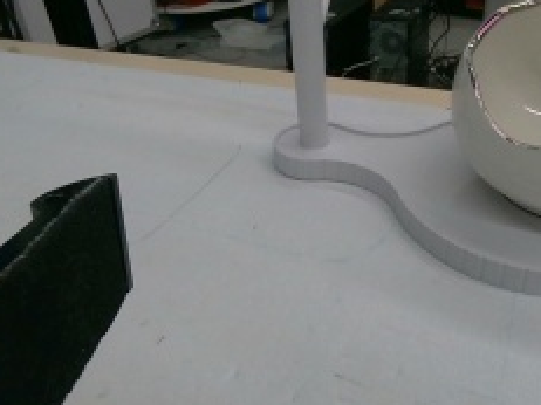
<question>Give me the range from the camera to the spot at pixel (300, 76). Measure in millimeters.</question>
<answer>About 322 millimeters</answer>
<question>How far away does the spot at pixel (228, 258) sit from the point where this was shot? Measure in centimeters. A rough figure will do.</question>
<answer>About 29 centimeters</answer>
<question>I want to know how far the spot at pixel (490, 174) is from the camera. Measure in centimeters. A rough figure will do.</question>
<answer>About 25 centimeters</answer>
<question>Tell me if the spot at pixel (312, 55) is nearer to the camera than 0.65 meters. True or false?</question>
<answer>True</answer>
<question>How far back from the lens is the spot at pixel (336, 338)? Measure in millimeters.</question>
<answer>About 235 millimeters</answer>
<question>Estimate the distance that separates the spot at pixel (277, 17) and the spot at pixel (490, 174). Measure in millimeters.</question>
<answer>About 2866 millimeters</answer>
